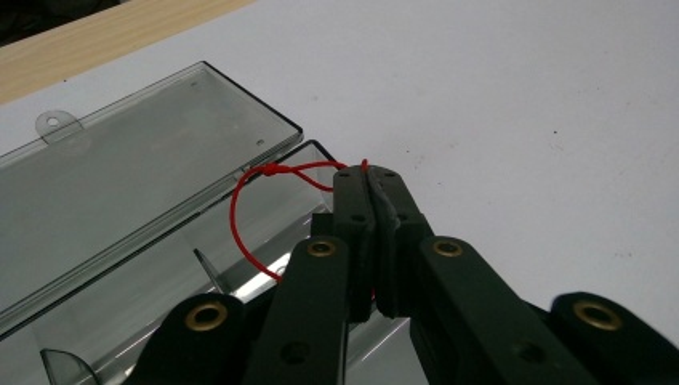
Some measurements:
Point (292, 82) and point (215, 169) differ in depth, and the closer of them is point (215, 169).
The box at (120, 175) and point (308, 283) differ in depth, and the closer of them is point (308, 283).
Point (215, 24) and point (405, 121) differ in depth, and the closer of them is point (405, 121).
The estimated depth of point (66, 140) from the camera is 20.0 cm.
